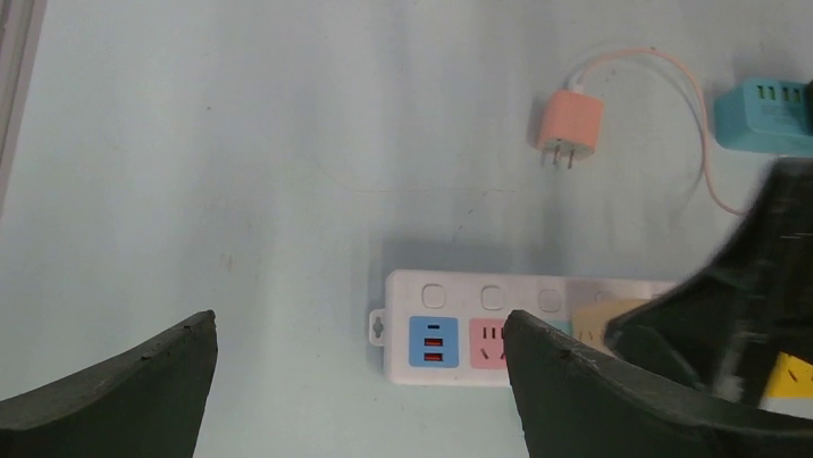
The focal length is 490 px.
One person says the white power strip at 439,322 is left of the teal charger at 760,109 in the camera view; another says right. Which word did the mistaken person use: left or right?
right

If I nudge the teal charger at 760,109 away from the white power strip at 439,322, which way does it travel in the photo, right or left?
right

